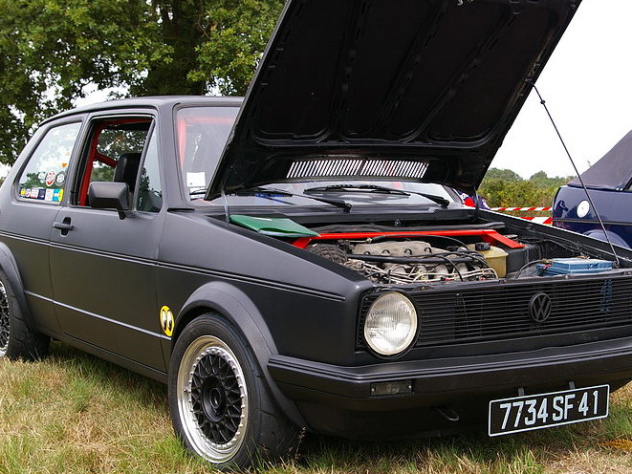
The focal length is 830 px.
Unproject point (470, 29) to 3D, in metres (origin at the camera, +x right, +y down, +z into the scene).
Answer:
(0.78, -1.05, 4.17)

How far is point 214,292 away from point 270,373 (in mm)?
501

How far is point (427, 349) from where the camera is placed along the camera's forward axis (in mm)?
3213

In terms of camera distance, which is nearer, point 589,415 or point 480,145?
point 589,415

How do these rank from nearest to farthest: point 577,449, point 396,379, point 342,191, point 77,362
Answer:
point 396,379
point 577,449
point 342,191
point 77,362

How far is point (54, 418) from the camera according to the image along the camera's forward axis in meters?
4.42

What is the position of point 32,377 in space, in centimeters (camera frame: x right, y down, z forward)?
(-179, 89, 522)

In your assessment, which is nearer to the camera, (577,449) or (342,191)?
(577,449)

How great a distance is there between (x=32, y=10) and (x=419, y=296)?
17184mm

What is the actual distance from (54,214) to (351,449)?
2.57 meters

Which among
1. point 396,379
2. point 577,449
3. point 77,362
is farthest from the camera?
point 77,362

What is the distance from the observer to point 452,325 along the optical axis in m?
3.26

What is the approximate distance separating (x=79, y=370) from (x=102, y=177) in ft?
4.16

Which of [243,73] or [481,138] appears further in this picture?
[243,73]

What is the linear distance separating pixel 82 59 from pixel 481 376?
16.5 meters

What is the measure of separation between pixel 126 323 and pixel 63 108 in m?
15.4

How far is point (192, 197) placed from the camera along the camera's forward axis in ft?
13.6

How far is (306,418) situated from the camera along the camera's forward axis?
3.34 m

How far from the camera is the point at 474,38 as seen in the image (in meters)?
4.22

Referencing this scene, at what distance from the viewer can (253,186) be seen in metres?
4.27

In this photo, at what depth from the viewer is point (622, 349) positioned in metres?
3.58

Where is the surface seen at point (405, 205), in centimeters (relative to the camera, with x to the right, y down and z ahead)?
(50, -17, 460)

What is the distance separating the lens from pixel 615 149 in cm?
681
